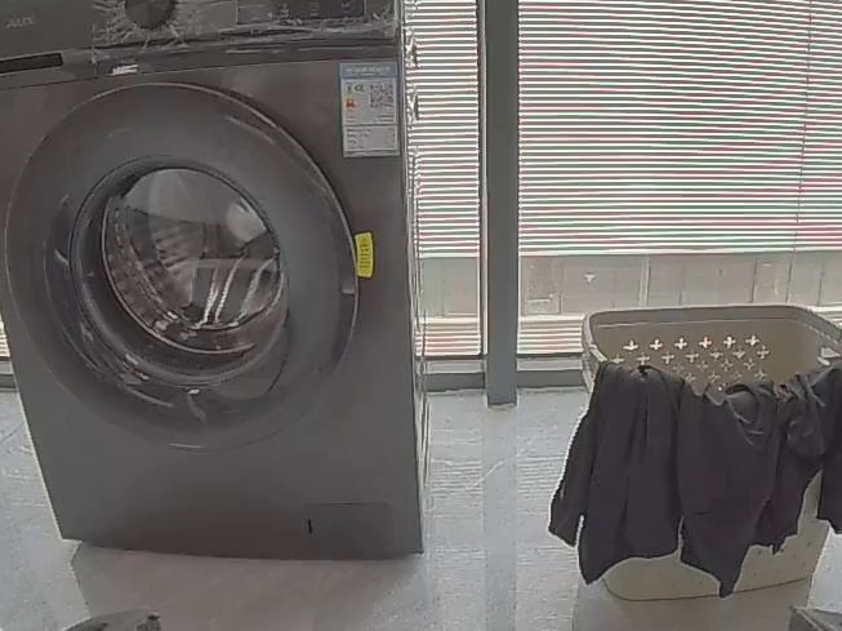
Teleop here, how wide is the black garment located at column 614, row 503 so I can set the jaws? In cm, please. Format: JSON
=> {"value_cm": 13.5}
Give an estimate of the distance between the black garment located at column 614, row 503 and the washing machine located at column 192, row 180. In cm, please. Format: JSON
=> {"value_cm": 65.5}
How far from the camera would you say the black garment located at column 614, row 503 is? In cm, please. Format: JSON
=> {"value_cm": 75.9}
